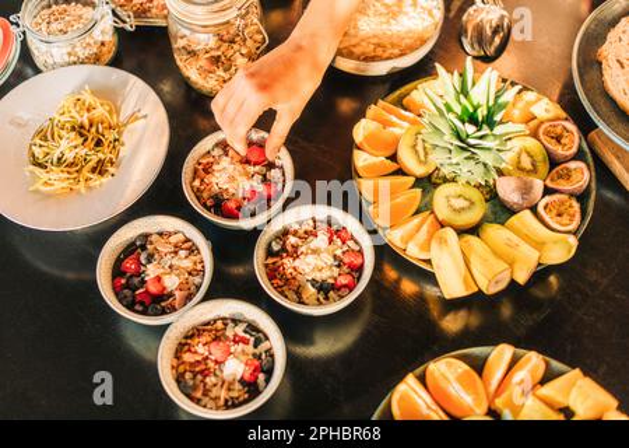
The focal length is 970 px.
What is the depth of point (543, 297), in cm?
105.4
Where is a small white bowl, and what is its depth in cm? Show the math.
Position in the image: (203, 318)
Opposite edges: (160, 375), (278, 331)
Apparent size = √((278 - 160)² + (375 - 331)²) = 126 px
Real size ≈ 12.9 cm
Distance from the camera = focal length × real size / apparent size = 970 × 12.9 / 126 = 99.3 cm
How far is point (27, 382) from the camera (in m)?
1.023
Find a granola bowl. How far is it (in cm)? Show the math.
Position in the image: (222, 359)
Opposite edges: (161, 380), (283, 339)
Apparent size = √((283 - 161)² + (380 - 339)²) = 129 px
Real size ≈ 13.0 cm
Distance from the camera = focal length × real size / apparent size = 970 × 13.0 / 129 = 97.8 cm
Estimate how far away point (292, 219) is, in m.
1.044
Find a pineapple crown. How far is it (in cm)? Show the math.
Position in the image: (470, 125)
Opposite edges: (470, 58), (470, 184)
Apparent size = 184 - 58 = 126 px
Real size ≈ 13.5 cm
Distance from the camera = focal length × real size / apparent size = 970 × 13.5 / 126 = 103.9 cm
